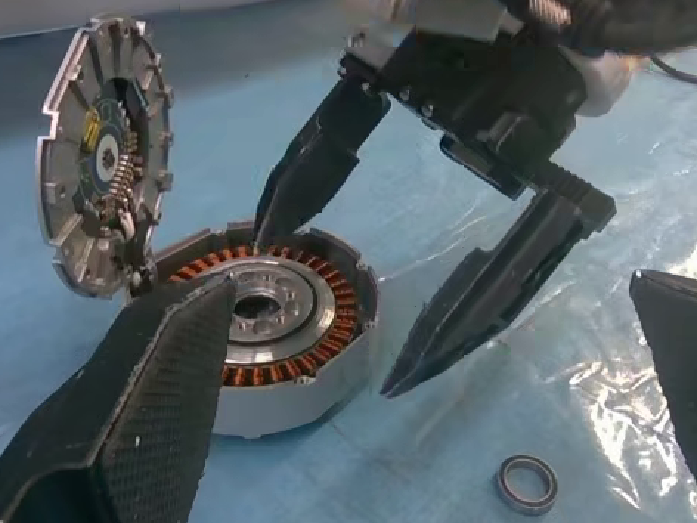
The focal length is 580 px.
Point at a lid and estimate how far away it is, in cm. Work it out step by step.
Pixel: (105, 178)
Opposite edges: (104, 18), (104, 297)
Span in the image = 297 - 18 = 279 px
Real span ~ 8.4 cm
Depth = focal length * real span / span in the image = 580 * 8.4 / 279 = 17.5 cm
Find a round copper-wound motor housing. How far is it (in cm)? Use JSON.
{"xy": [301, 340], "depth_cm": 20.6}
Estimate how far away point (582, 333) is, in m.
0.262
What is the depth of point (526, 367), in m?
0.243
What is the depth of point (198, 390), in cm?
8.5
